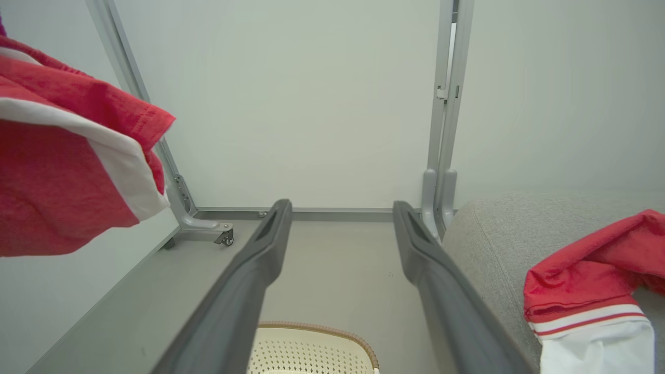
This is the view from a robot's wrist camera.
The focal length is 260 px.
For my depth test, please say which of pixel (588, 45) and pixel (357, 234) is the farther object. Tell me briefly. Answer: For pixel (588, 45) versus pixel (357, 234), the deeper object is pixel (357, 234).
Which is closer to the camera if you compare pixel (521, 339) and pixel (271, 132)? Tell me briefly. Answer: Looking at pixel (521, 339) and pixel (271, 132), the camera sits closer to pixel (521, 339).
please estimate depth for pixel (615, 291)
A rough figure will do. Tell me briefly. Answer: The depth of pixel (615, 291) is 9 in.
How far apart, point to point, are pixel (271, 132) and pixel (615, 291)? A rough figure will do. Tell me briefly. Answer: The Euclidean distance from pixel (271, 132) to pixel (615, 291) measures 33 in.
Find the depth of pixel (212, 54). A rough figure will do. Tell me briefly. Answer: The camera sees pixel (212, 54) at a depth of 30 in.
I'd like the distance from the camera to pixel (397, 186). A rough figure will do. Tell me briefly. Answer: Looking through the camera, pixel (397, 186) is about 35 in away.
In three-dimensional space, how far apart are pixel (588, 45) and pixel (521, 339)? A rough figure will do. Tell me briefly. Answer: Taking depth into account, pixel (588, 45) and pixel (521, 339) are 30 in apart.
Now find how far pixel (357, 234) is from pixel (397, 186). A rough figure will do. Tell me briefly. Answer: The Euclidean distance from pixel (397, 186) to pixel (357, 234) measures 9 in.
